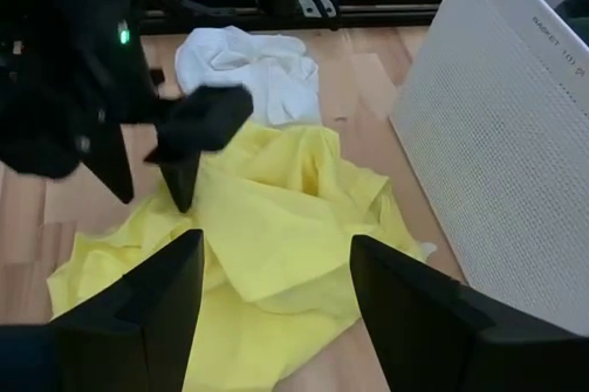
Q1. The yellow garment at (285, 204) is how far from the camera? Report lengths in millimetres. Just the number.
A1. 312

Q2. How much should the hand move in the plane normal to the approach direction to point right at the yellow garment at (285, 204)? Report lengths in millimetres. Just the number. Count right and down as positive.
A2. [23, 70]

